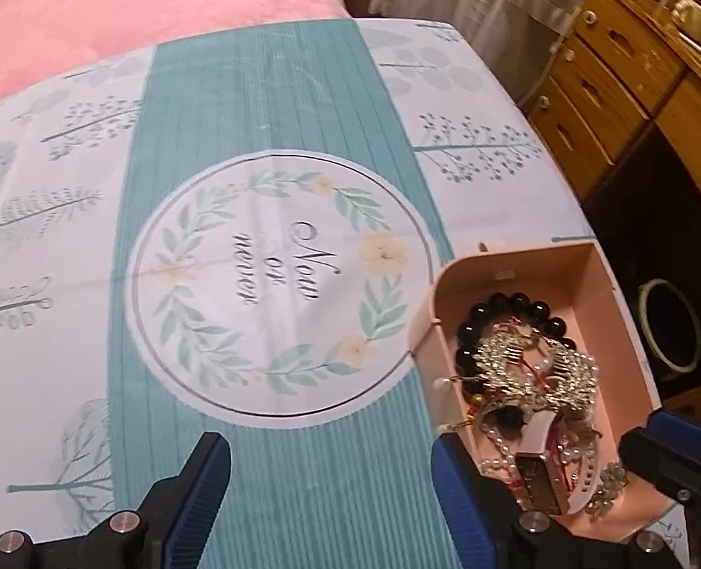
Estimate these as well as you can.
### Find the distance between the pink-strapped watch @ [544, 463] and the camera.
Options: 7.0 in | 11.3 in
7.0 in

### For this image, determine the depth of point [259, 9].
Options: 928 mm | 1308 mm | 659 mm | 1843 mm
659 mm

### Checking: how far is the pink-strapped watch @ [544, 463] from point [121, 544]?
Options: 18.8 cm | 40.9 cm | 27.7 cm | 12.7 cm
18.8 cm

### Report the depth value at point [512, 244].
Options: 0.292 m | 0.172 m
0.292 m

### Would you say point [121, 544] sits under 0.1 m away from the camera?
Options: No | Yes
Yes

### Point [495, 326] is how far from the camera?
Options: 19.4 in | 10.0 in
10.0 in

